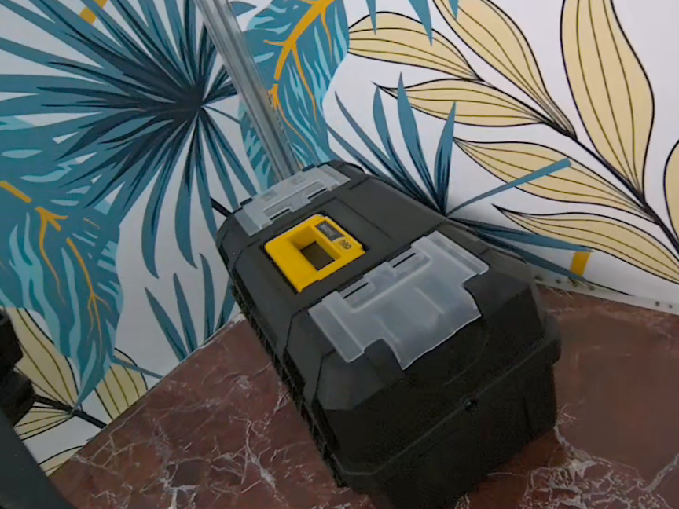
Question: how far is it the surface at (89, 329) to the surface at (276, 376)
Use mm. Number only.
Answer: 287

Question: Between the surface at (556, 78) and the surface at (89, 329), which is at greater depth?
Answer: surface at (89, 329)

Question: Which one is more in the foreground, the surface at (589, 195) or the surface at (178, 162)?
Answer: surface at (589, 195)

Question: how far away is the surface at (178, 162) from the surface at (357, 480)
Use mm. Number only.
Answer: 604

